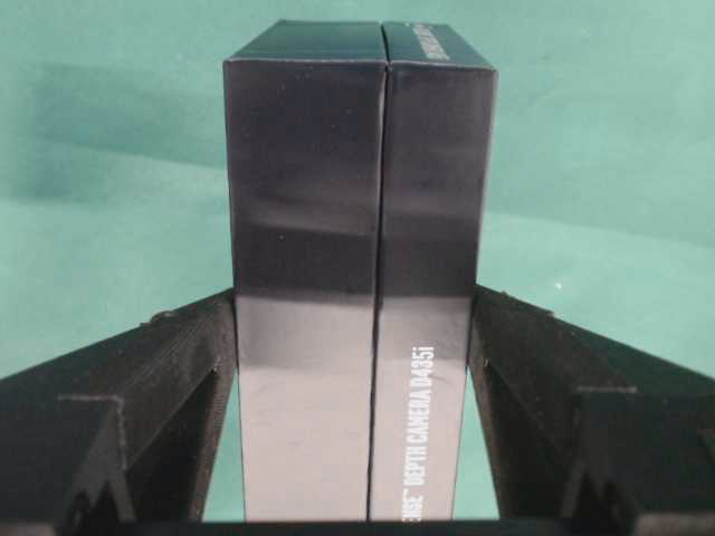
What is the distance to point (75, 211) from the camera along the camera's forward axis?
0.330 m

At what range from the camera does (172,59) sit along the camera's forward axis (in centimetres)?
31.2

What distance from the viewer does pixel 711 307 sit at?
0.333 m

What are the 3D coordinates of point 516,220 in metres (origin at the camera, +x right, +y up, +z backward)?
(0.074, 0.026, -0.327)

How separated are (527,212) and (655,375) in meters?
0.237

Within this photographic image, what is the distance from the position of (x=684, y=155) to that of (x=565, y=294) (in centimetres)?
7.9

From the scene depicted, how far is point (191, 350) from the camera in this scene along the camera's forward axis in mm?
117

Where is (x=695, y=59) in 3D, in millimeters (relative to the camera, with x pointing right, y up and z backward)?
(144, 92, -306)

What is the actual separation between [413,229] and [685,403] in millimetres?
64

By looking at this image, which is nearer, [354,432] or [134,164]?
[354,432]

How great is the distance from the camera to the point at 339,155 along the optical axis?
0.432 ft

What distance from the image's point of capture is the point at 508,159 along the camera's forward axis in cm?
32.0

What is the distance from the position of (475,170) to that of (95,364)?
0.245ft

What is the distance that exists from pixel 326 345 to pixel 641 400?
2.90 inches

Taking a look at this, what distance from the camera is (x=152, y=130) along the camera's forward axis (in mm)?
319

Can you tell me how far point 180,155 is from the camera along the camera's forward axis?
1.057 feet

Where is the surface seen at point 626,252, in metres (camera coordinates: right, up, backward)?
(0.124, 0.011, -0.329)

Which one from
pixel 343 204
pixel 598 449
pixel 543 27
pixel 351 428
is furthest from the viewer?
pixel 543 27

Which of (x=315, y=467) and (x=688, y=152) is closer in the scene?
(x=315, y=467)

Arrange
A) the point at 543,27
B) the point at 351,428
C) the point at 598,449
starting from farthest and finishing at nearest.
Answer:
the point at 543,27 > the point at 351,428 > the point at 598,449

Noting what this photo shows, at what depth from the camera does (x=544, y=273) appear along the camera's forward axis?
33.3 cm

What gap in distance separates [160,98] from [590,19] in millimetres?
186

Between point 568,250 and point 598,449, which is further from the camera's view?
point 568,250
